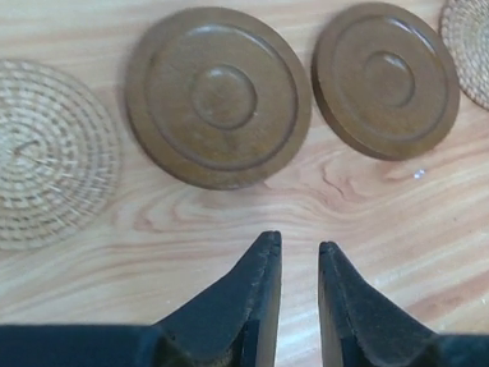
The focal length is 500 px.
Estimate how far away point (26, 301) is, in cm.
24.4
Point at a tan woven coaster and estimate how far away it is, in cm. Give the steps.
Pixel: (9, 146)
Edge pixels: (9, 60), (9, 248)
Size in the image = 248 − 60 = 188 px
True size ≈ 9.7 cm
Depth = focal length × true size / size in the image = 500 × 9.7 / 188 = 25.8 cm
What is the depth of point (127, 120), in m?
0.278
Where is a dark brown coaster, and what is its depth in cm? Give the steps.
Pixel: (217, 91)
Edge pixels: (127, 98), (309, 98)
Size in the image = 309 − 127 = 182 px
True size ≈ 10.7 cm
Depth = focal length × true size / size in the image = 500 × 10.7 / 182 = 29.4 cm
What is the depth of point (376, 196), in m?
0.327
